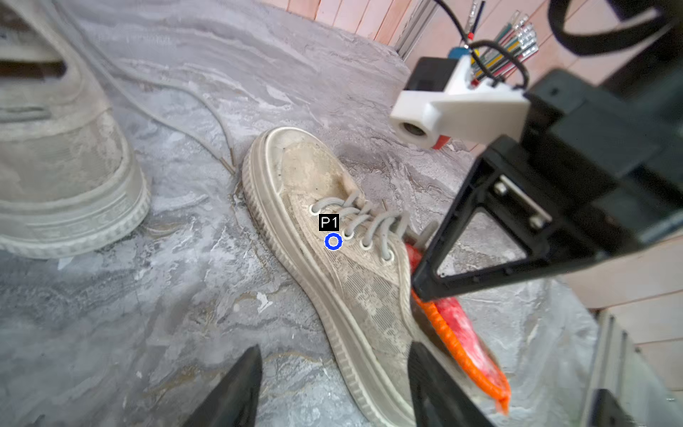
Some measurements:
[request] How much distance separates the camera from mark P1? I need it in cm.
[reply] 16.5
